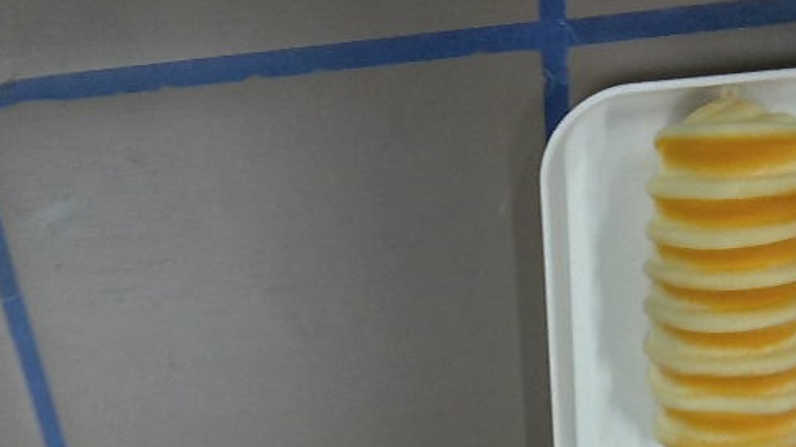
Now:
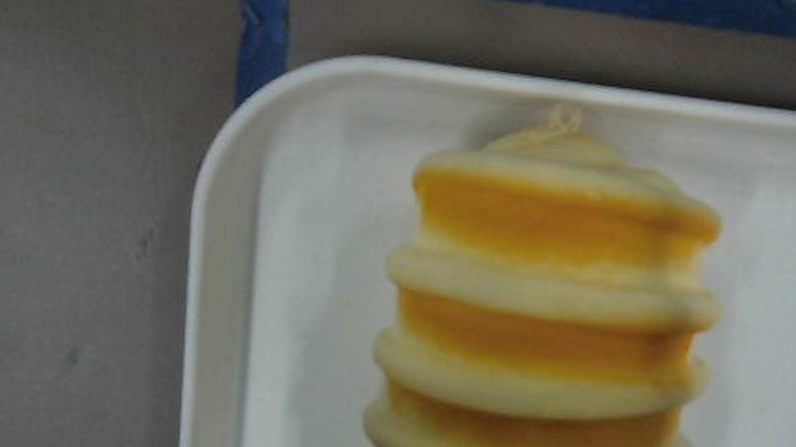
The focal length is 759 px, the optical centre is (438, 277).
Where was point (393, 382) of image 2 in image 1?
[662, 246]
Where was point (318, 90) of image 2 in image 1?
[594, 107]
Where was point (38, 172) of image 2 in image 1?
[447, 179]
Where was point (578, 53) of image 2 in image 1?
[727, 52]
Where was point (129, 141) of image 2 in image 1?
[492, 153]
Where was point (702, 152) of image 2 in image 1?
out of view
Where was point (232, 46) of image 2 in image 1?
[539, 92]
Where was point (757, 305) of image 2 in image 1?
out of view
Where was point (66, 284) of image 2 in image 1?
[467, 235]
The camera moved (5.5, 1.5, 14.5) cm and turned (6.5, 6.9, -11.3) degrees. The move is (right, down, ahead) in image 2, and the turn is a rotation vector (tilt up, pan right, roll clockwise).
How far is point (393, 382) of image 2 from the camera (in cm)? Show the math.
Same point in image 1: (662, 246)
Lens distortion: small
With the camera's turn undone = (662, 246) rotated by (-6.5, -6.9, 11.3) degrees = (560, 366)
Parallax in x = 560 - 393 = 167 px
Pixels from centre = 560 - 438 = 122 px
Depth = (focal length * move right - pixels from centre * move ahead) / parallax = (759 * 5.5 - 122 * 14.5) / 167 = (4174.5 - 1769) / 167 = 2405.5 / 167 = 14.4 cm
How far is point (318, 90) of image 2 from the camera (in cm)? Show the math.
Same point in image 1: (594, 107)
Lens distortion: small
With the camera's turn undone = (594, 107) rotated by (-6.5, -6.9, 11.3) degrees = (520, 221)
Parallax in x = 520 - 318 = 202 px
Pixels from centre = 520 - 438 = 82 px
Depth = (focal length * move right - pixels from centre * move ahead) / parallax = (759 * 5.5 - 82 * 14.5) / 202 = (4174.5 - 1189) / 202 = 2985.5 / 202 = 14.8 cm
